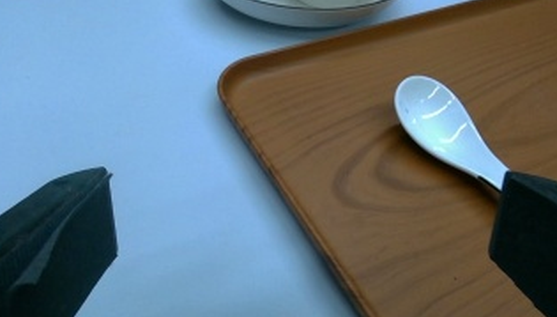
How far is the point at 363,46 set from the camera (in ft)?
0.97

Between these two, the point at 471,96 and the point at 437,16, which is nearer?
the point at 471,96

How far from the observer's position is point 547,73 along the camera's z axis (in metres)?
0.29

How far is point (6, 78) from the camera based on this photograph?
0.25m

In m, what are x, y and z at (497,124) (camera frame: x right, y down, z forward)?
(0.138, -0.021, 0.246)

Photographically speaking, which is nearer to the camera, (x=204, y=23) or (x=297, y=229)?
(x=297, y=229)

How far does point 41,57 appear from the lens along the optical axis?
27.0 centimetres

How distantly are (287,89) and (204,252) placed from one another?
5.00 inches

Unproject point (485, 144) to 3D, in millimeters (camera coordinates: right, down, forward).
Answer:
(121, -8, 230)

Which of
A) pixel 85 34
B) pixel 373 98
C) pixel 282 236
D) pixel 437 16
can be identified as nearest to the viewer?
pixel 282 236

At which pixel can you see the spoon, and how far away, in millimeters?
[448,130], 226 millimeters

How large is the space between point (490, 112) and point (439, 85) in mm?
48

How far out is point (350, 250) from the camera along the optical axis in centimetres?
17.9

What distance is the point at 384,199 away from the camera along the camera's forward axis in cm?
20.1

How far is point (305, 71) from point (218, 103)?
67 mm

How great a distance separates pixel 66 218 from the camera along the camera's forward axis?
6.8 centimetres

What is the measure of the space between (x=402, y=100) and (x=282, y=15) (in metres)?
0.11

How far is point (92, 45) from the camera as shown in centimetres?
28.4
